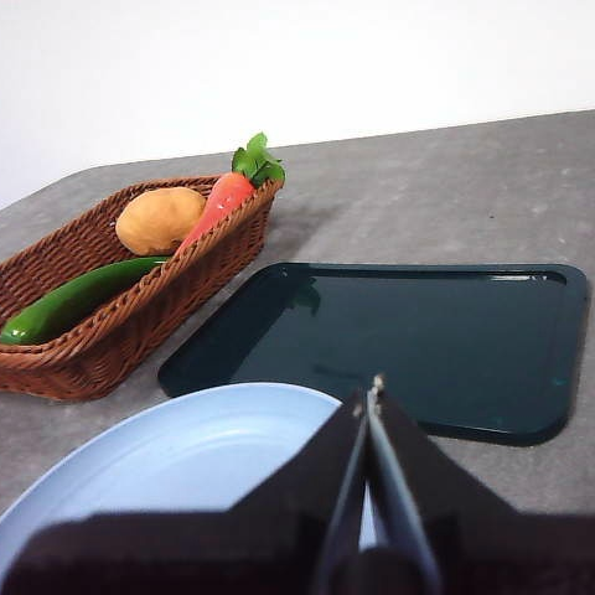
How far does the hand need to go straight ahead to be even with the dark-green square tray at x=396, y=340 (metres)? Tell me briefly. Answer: Looks like 0.224m.
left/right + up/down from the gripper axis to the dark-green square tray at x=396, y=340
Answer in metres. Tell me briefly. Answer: Go 0.018m to the right and 0.086m down.
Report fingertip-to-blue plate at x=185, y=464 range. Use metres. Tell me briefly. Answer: The blue plate at x=185, y=464 is 0.228m away.
